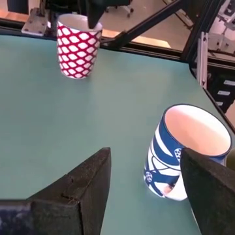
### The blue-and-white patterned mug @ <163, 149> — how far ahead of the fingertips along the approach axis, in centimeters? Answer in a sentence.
The approach depth from the fingertips to the blue-and-white patterned mug @ <163, 149> is about 11.2 cm.

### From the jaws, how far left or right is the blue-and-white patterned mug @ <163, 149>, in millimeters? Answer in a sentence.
The side offset from the fingertips to the blue-and-white patterned mug @ <163, 149> works out to 29 mm to the right.

